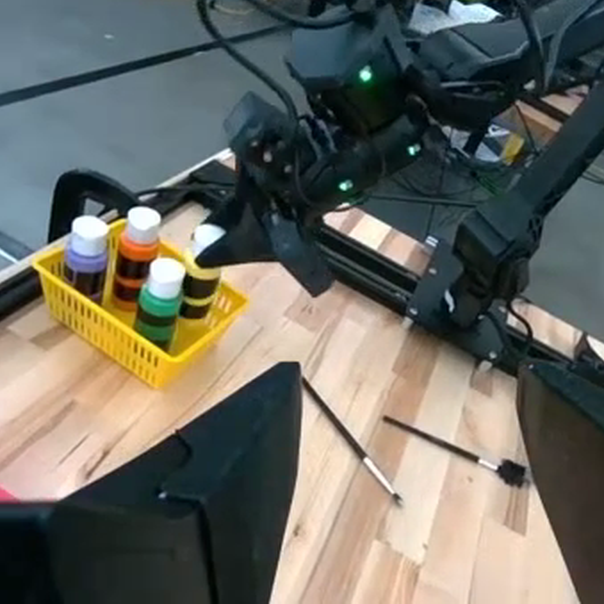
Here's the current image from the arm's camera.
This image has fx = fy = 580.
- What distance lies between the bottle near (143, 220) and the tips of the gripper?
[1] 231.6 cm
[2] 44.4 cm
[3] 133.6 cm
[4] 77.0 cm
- [2]
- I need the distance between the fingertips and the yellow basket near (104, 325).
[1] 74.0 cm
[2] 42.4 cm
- [2]
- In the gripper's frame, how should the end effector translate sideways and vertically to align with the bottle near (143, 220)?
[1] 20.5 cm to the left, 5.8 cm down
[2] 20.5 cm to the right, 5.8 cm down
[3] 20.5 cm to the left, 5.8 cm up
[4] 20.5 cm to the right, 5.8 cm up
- [1]
